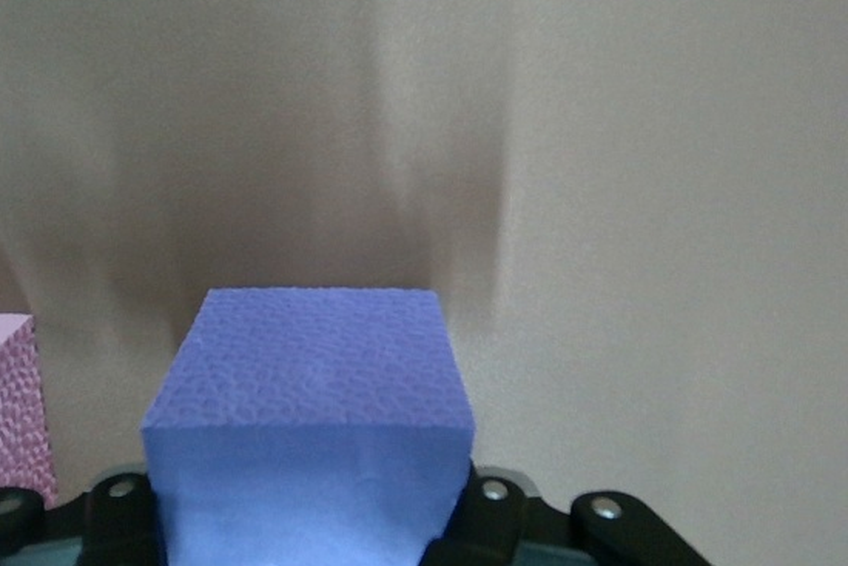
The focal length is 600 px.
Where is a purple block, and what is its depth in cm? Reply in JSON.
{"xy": [309, 424], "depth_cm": 10.3}
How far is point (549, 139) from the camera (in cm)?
15.6
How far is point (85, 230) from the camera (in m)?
0.15
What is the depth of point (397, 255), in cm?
16.2
